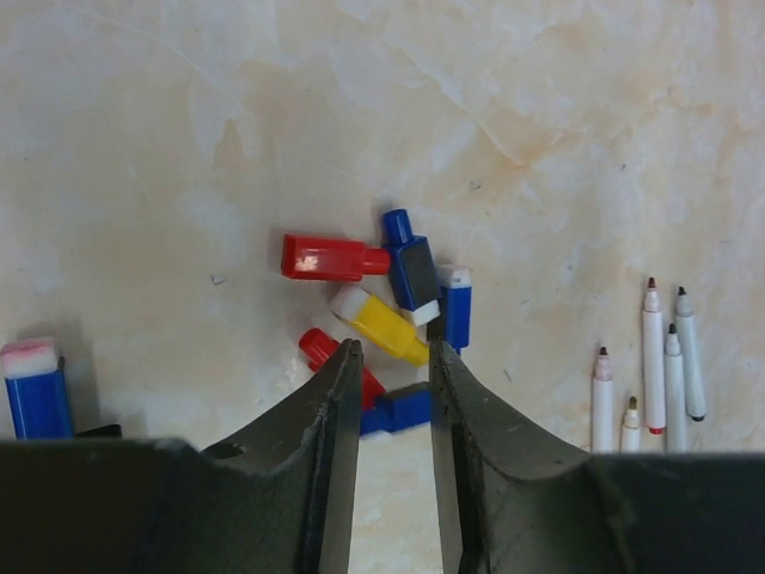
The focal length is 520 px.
**How far must the fingertips go to be at the pen @ (x=652, y=304)?**
170 millimeters

**Quick one: fingertip distance to the blue cap @ (x=395, y=218)?**
48 millimeters

